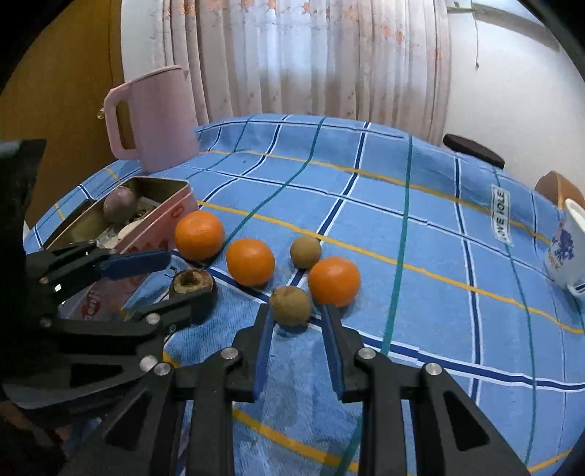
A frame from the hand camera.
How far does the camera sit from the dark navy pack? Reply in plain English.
I can't see the dark navy pack here.
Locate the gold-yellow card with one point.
I don't see the gold-yellow card anywhere in the frame.
Where in the image do you see an orange, and how far from the camera (in cm)?
[334, 281], 14.0 cm
If I drew a straight line from the surface at [474, 287] to the surface at [169, 179], how long would it be? Reply in plain English.
~33.6 cm
Please tell me the depth of the pink jug as seen from the camera. Reply in plain English.
Approximately 31.3 cm.
